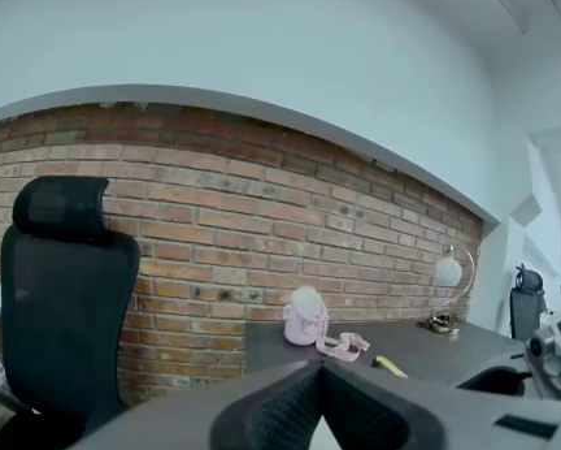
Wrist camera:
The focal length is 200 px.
Estimate the distance between the camera and pixel (427, 208).
=> Somewhere near 809 millimeters.
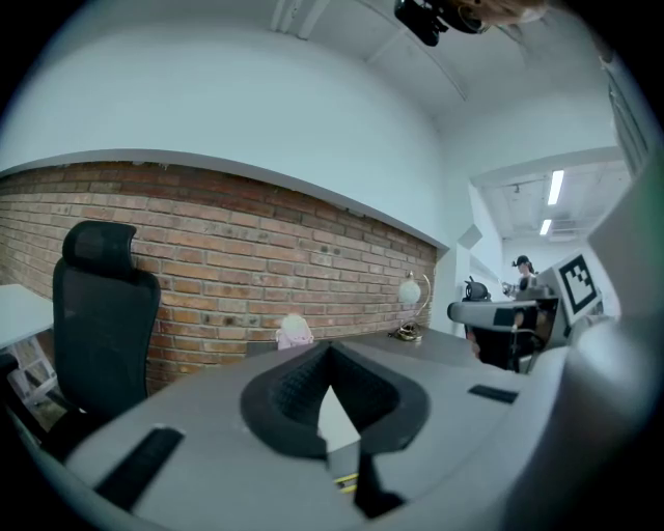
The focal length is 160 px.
Estimate the distance between the camera and pixel (277, 317).
=> Somewhere near 632 millimeters.
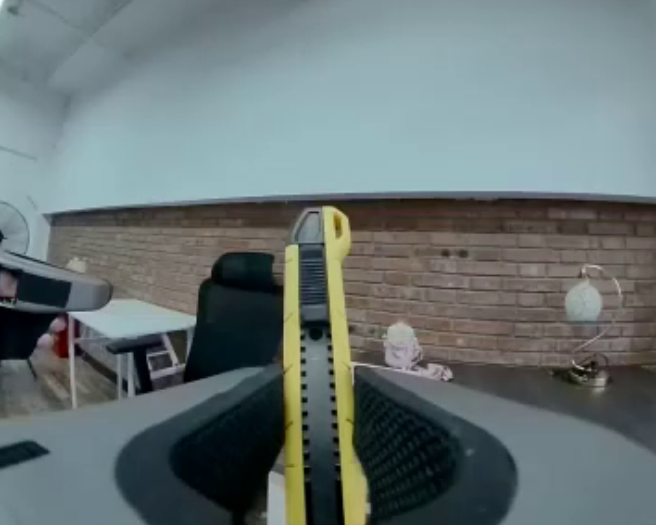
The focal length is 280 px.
Estimate the distance between the camera and pixel (462, 301).
=> Somewhere near 1071 millimeters.
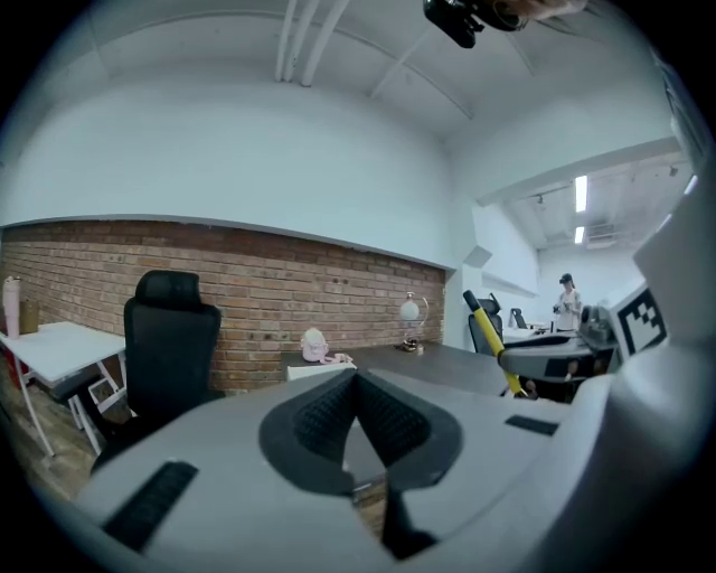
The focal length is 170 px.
Estimate the distance between the camera and pixel (340, 310).
=> Somewhere near 1062 millimeters.
